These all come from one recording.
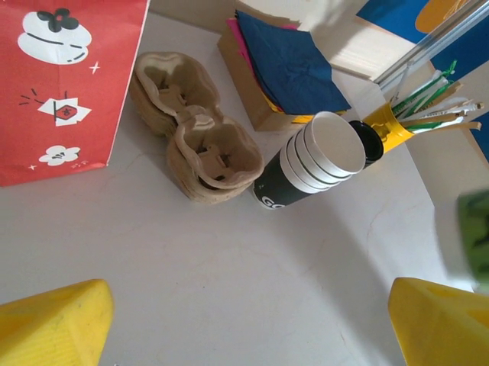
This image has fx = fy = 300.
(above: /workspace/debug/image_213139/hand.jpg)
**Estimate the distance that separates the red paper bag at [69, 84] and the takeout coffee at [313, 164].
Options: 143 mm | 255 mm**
255 mm

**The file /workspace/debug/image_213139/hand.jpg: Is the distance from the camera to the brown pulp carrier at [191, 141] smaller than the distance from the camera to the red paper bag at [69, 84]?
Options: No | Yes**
No

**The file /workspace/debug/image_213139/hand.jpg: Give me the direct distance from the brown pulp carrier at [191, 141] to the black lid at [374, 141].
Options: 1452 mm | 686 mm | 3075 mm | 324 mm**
324 mm

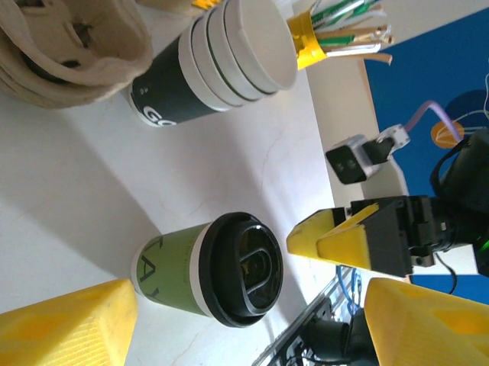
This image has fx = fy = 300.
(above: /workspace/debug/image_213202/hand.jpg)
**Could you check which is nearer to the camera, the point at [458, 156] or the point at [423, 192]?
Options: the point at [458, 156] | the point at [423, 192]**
the point at [458, 156]

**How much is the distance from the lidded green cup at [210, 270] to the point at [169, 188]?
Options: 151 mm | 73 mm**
151 mm

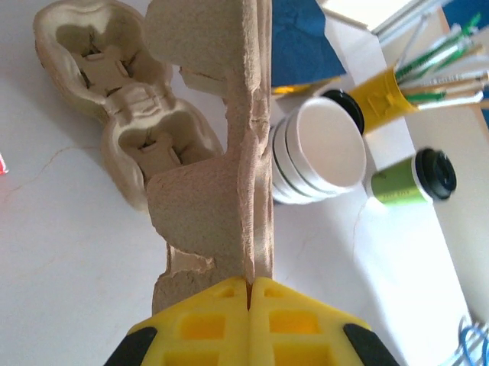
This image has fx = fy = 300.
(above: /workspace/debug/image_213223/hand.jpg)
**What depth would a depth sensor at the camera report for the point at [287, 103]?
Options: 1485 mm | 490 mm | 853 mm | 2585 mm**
490 mm

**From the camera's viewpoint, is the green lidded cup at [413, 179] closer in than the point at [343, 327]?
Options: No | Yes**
No

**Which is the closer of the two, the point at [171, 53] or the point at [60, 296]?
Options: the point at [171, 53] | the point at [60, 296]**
the point at [171, 53]

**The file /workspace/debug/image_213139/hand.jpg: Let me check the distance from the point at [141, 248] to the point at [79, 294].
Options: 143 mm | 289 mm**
289 mm

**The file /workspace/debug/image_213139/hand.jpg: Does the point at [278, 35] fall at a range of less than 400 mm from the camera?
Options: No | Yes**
No

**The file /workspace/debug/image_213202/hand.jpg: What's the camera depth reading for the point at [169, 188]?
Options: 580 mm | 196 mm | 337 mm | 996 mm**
337 mm

